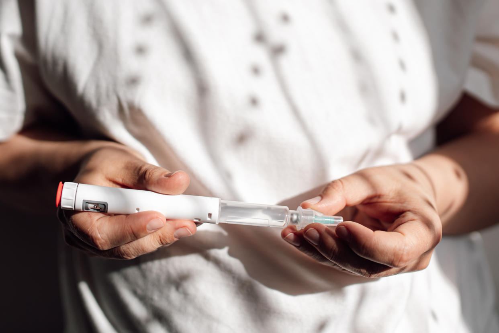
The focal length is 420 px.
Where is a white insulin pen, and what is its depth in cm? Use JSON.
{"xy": [183, 208], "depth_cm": 24.3}
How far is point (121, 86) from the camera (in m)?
0.27
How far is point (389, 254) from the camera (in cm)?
23.1
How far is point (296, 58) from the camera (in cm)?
27.5
